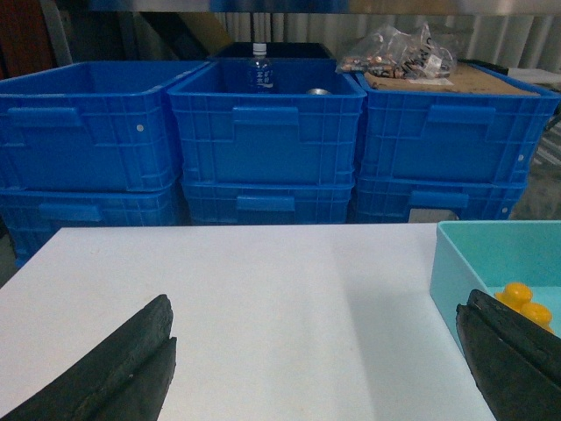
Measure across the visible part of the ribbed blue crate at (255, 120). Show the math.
Physical size ~ 28.8 cm
Edges: (177, 119), (356, 123)
Apparent size = sqrt((356 - 177)**2 + (123 - 119)**2) = 179 px
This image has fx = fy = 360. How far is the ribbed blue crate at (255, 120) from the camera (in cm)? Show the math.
Distance = focal length * physical size / apparent size = 360 * 28.8 / 179 = 57.9 cm
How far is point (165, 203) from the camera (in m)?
0.609
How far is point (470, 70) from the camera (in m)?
0.846
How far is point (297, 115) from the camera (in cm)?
54.7
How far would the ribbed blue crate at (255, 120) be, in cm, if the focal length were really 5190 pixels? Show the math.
Distance = focal length * physical size / apparent size = 5190 * 28.8 / 179 = 835.0 cm
